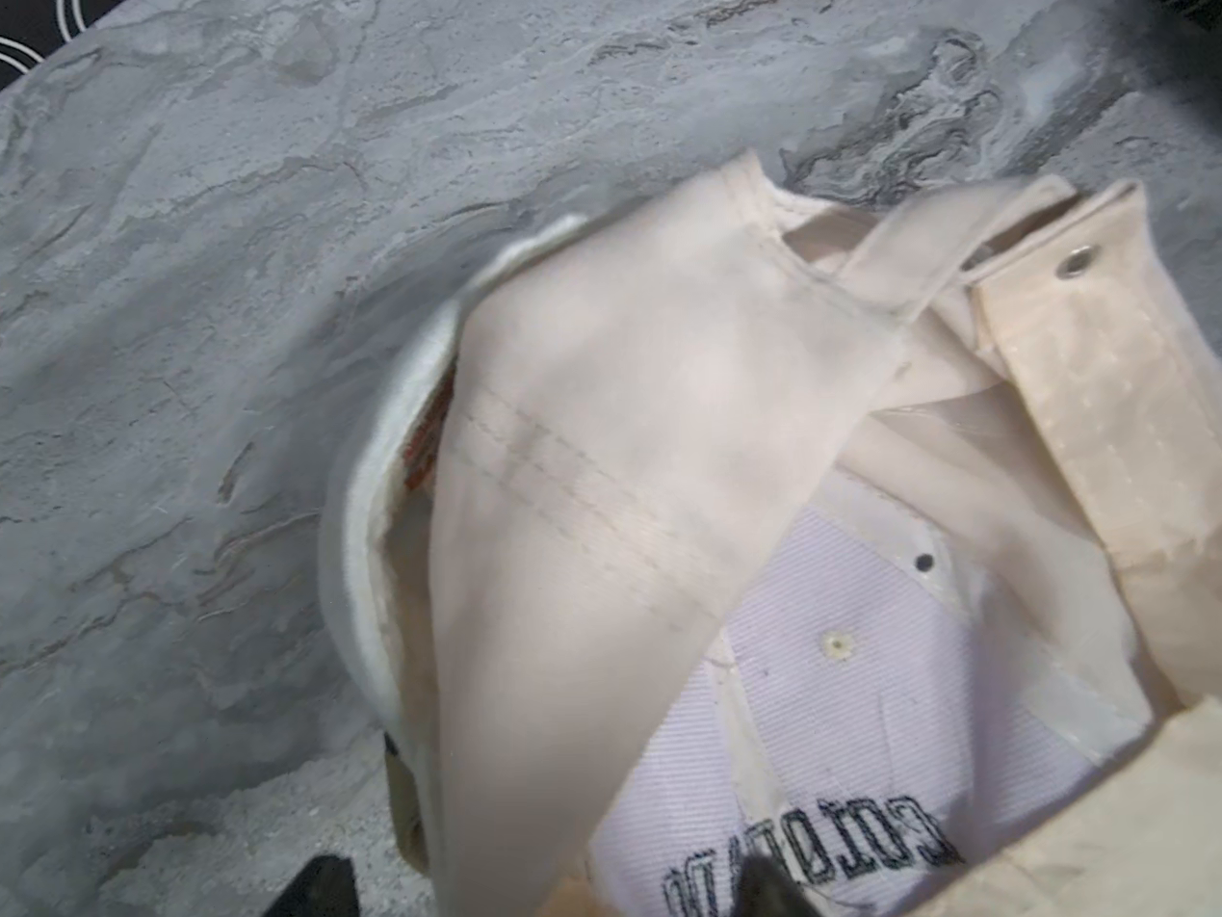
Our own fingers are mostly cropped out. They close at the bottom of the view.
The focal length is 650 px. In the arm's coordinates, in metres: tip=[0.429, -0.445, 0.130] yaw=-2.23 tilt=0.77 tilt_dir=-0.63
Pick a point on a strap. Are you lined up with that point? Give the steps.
Strap: pixel (1085, 404)
Going straight down, the gripper lands at: (558, 815)
Error right in the picture ≈ 0.145 m
Error up in the picture ≈ 0.100 m
Picture right, in the arm's axes = (cos(yaw), sin(yaw)) = (cos(-2.23), sin(-2.23)) = (-0.612, -0.790)
Picture up, in the arm's axes = (-sin(yaw), cos(yaw)) = (0.790, -0.612)
Move = error right × picture right + error up × picture up = 0.145 × (-0.612, -0.790) + 0.100 × (0.790, -0.612) = (-0.010, -0.176) m
New position = tip + move = (0.429, -0.445) + (-0.010, -0.176) = (0.419, -0.621) m
Length of the move = √((-0.010)² + (-0.176)²) = 0.176 m
Lined up (within 0.02 m)? 0.176 ≥ 0.02, so no
